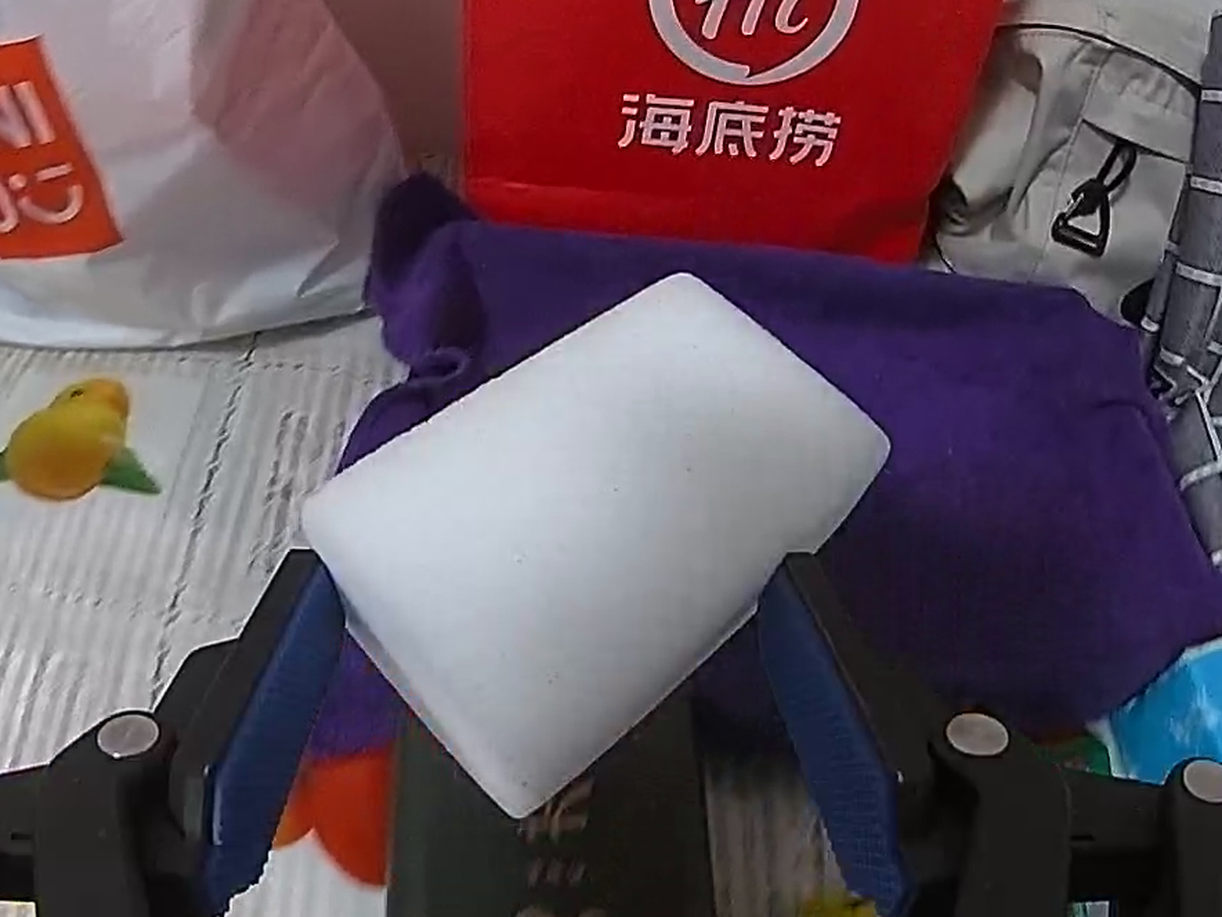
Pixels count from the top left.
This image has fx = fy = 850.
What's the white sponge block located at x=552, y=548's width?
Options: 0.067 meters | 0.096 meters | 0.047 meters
0.047 meters

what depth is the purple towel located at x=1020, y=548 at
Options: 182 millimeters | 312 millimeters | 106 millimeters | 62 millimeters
312 millimeters

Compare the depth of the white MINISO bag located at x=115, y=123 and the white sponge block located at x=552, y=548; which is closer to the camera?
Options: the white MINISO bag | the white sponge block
the white sponge block

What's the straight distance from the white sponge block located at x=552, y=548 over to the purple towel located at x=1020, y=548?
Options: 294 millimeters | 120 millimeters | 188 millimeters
294 millimeters

